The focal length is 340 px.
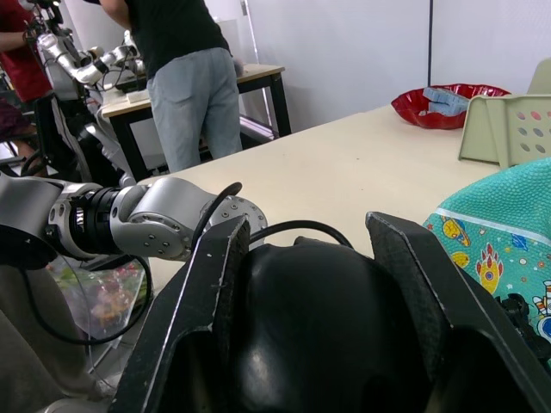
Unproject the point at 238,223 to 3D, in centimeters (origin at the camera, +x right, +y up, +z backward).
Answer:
(-1.0, -0.6, -9.2)

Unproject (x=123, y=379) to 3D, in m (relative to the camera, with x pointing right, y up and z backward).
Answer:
(-0.026, -0.030, -0.055)

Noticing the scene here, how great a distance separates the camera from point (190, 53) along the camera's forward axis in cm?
103.6

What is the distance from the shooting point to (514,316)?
20.2 centimetres

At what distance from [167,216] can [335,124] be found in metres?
0.646

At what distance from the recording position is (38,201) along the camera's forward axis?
0.299m

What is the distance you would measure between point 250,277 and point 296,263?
0.036 ft

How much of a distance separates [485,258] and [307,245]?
199 millimetres

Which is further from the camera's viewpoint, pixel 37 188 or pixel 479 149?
pixel 479 149

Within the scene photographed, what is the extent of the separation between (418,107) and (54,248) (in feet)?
2.434

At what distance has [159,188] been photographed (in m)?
0.285

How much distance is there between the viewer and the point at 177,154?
1.163m

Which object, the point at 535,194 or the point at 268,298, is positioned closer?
the point at 268,298

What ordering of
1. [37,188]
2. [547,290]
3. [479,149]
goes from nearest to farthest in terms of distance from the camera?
[547,290] < [37,188] < [479,149]

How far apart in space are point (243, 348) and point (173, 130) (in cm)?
114.4

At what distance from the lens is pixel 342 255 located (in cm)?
8.1

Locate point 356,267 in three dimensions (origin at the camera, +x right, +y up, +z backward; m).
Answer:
(0.018, -0.015, -0.078)

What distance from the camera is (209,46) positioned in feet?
3.483

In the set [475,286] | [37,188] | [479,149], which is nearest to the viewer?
[475,286]

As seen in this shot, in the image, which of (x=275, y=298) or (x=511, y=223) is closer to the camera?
(x=275, y=298)

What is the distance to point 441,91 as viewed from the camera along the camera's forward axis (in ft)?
2.447

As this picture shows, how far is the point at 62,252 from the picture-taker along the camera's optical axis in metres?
0.305

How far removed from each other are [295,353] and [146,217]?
0.237 meters
